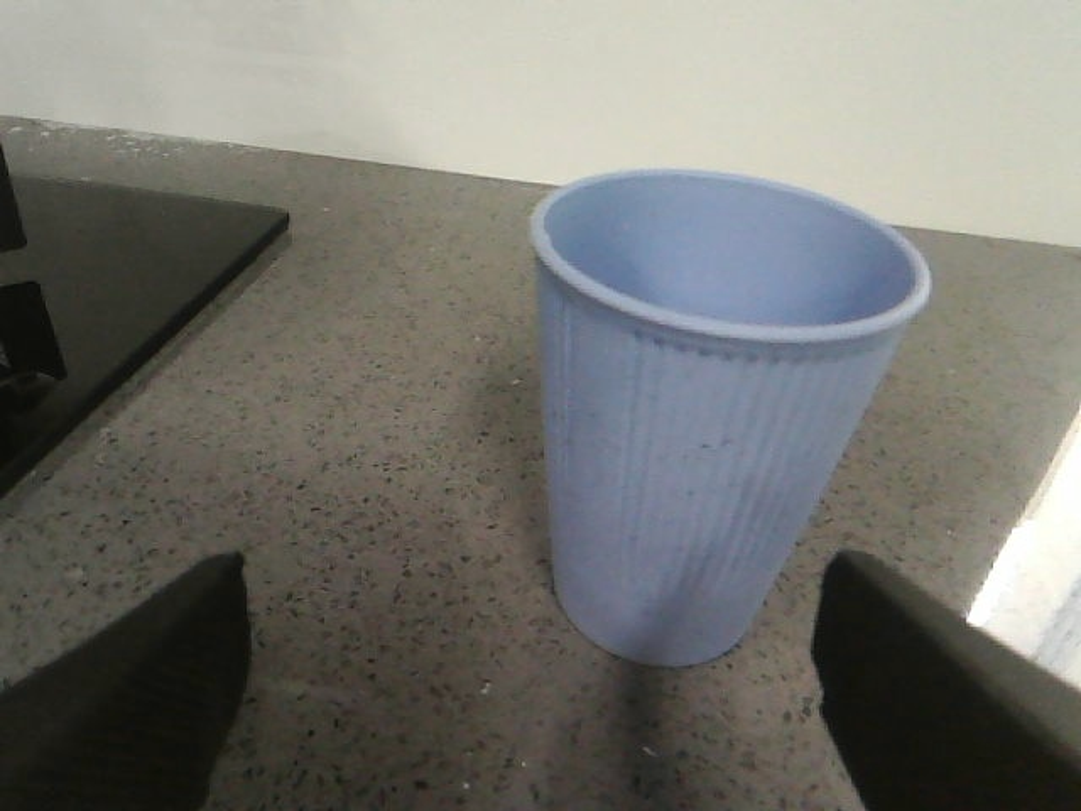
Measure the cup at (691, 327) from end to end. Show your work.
Physical size ~ 11.4 cm
Edges: (554, 581), (771, 181)
Size in the image = sqrt((771 - 554)**2 + (581 - 181)**2) = 455 px
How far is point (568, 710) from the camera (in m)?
0.20
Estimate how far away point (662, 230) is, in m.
0.21
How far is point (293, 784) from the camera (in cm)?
17.9
